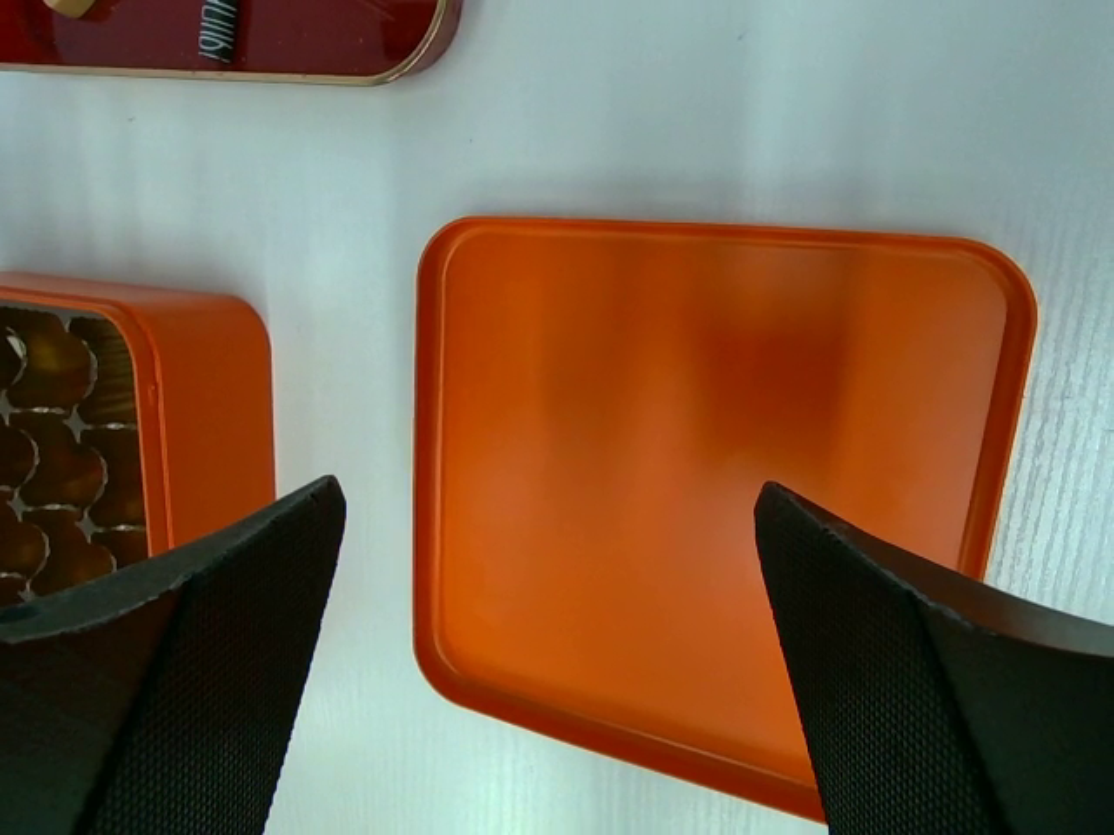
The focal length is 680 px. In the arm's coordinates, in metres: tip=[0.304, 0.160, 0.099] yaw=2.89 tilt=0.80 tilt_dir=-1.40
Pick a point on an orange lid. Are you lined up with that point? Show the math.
Orange lid: at (624, 374)
Spot straight below the gripper: (650, 434)
Gap right in the picture ≈ -0.009 m
Gap up in the picture ≈ 0.019 m
Picture right, in the arm's axes = (cos(yaw), sin(yaw)) = (cos(2.89), sin(2.89)) = (-0.969, 0.249)
Picture up, in the arm's axes = (-sin(yaw), cos(yaw)) = (-0.249, -0.969)
Move = gap right × picture right + gap up × picture up = -0.009 × (-0.969, 0.249) + 0.019 × (-0.249, -0.969) = (0.004, -0.021) m
Goal = tip + move = (0.304, 0.160) + (0.004, -0.021) = (0.308, 0.139) m
Distance to move = √(0.004² + (-0.021)²) = 0.021 m
Lined up (within 0.02 m)? 0.021 ≥ 0.02, so no
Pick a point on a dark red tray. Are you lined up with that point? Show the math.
Dark red tray: at (338, 42)
Spot straight below the gripper: (650, 434)
Gap right in the picture ≈ -0.114 m
Gap up in the picture ≈ 0.134 m
Picture right, in the arm's axes = (cos(yaw), sin(yaw)) = (cos(2.89), sin(2.89)) = (-0.969, 0.249)
Picture up, in the arm's axes = (-sin(yaw), cos(yaw)) = (-0.249, -0.969)
Move = gap right × picture right + gap up × picture up = -0.114 × (-0.969, 0.249) + 0.134 × (-0.249, -0.969) = (0.077, -0.158) m
Goal = tip + move = (0.304, 0.160) + (0.077, -0.158) = (0.381, 0.002) m
Distance to move = √(0.077² + (-0.158)²) = 0.176 m
Lined up (within 0.02 m)? 0.176 ≥ 0.02, so no
